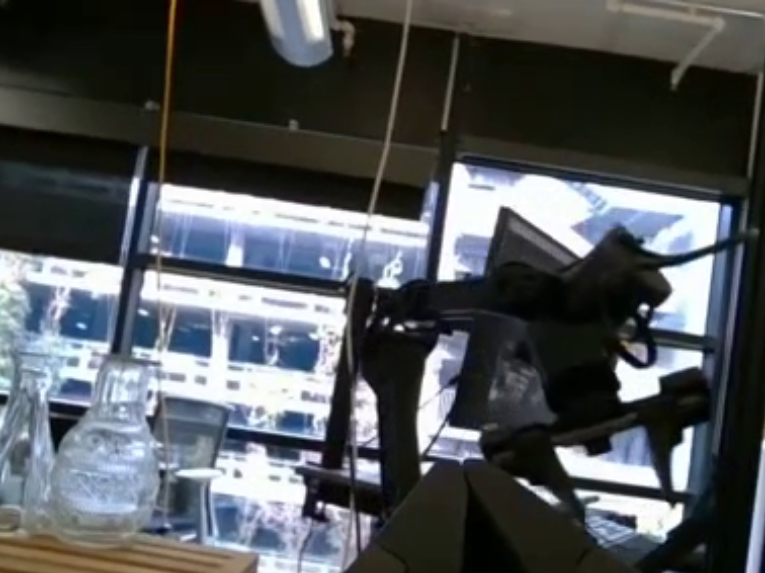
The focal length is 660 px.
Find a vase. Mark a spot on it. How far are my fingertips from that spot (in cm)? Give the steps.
Where the fingertips would meet: pixel (457, 486), depth ≈ 11.0 cm
Vase: pixel (100, 503), depth ≈ 44.6 cm
Ahead = object depth − fingertip depth = 44.6 − 11.0 = 33.6 cm
Right of the fingertips ≈ -21.3 cm
Down from the fingertips ≈ 7.1 cm
Straight-line distance = √(ahead² + right² + down²) = √(33.6² + (-21.3)² + 7.1²) = 40.4 cm
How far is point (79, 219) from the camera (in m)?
3.198
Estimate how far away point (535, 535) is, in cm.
7.6
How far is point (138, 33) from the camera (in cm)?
319.5
